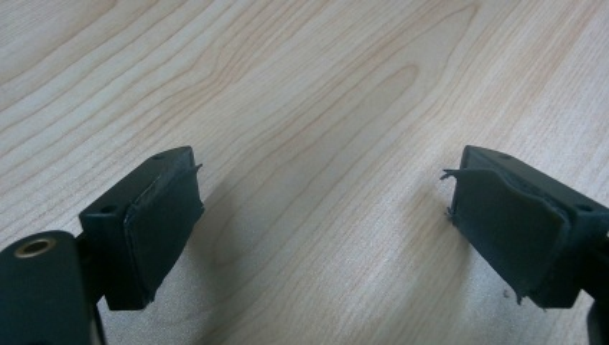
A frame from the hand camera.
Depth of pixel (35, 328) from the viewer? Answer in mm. 45 mm
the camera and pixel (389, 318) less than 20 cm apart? yes
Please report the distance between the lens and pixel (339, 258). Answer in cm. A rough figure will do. 10 cm
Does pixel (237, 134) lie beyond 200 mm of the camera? no
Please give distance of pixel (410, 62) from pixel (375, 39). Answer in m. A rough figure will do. 0.02 m
